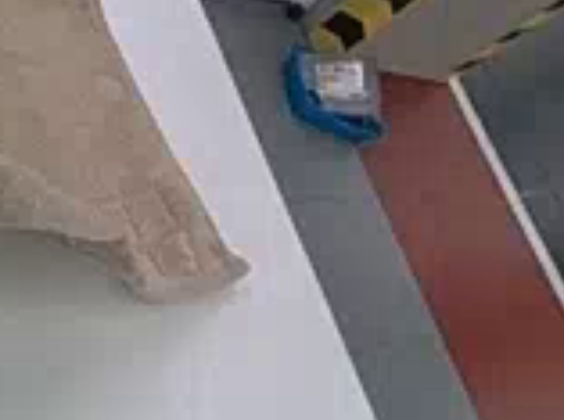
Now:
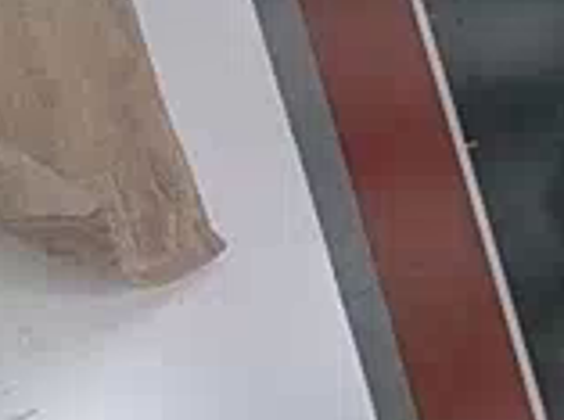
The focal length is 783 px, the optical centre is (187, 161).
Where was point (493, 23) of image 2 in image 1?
out of view
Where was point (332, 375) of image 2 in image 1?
out of view
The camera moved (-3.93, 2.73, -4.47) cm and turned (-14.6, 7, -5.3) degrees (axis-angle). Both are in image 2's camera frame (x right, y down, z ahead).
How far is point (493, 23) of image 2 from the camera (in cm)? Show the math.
Same point in image 1: out of view, so can't triangulate
Depth ≈ 365.4 cm
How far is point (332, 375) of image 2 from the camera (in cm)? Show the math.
Same point in image 1: out of view, so can't triangulate
Depth ≈ 51.0 cm
